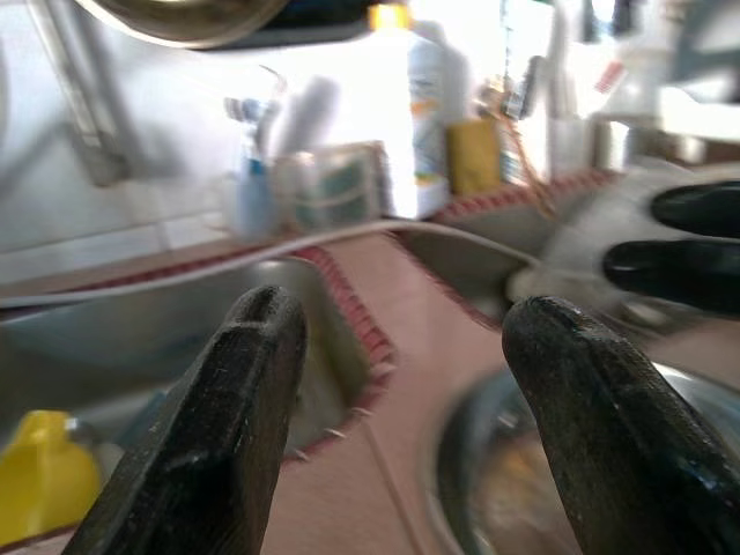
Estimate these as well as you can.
[INFO] viewer distance to the spot at (438, 59) (m): 0.508
[INFO] nearer of the spot at (195, 54) and the spot at (648, 64): spot at (195, 54)
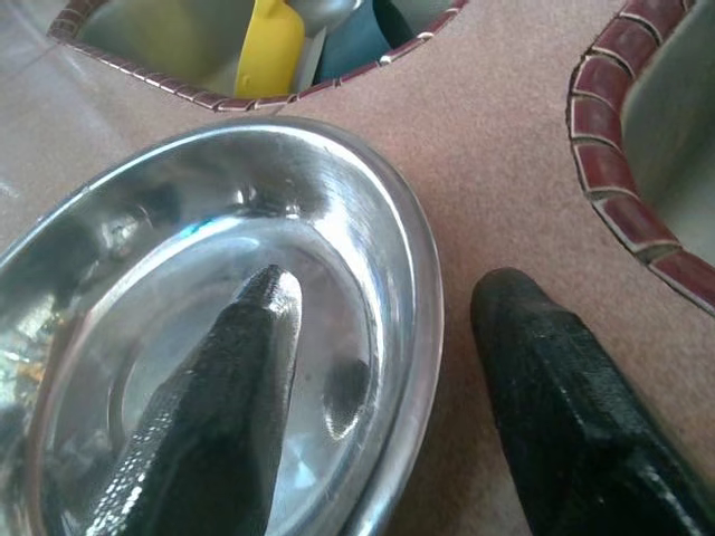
[INFO] viewer distance to the spot at (585, 354) (m): 0.069
[INFO] nearer of the spot at (25, 245) and the spot at (708, 305): spot at (708, 305)
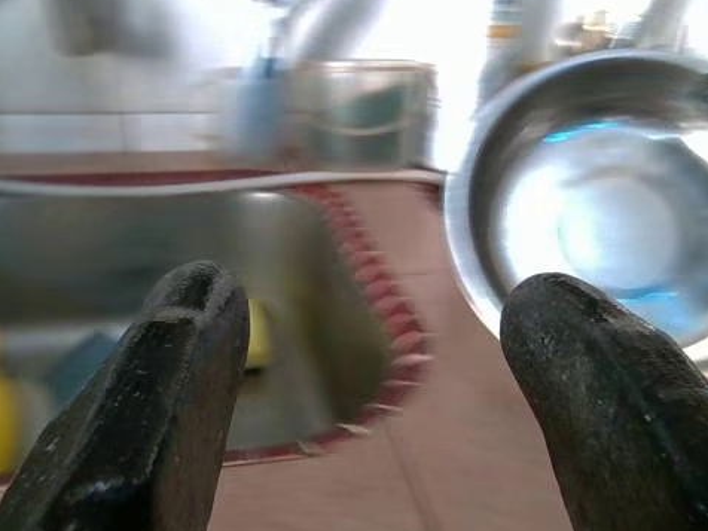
[INFO] viewer distance to the spot at (145, 137) (m): 0.557
[INFO] nearer of the spot at (388, 478) and the spot at (197, 191): spot at (388, 478)
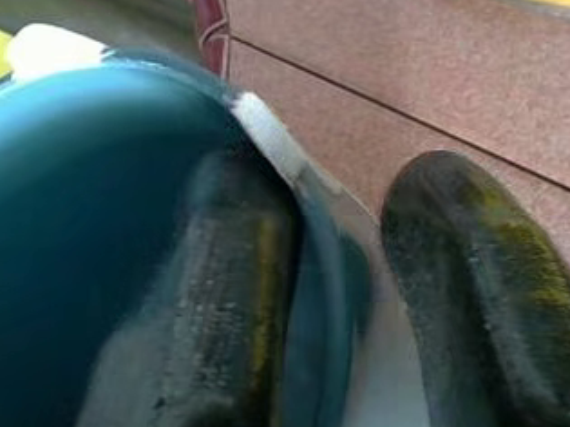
[INFO] viewer distance to the spot at (319, 60) (m): 0.194
[INFO] nearer of the spot at (440, 28) and the spot at (28, 58): spot at (28, 58)
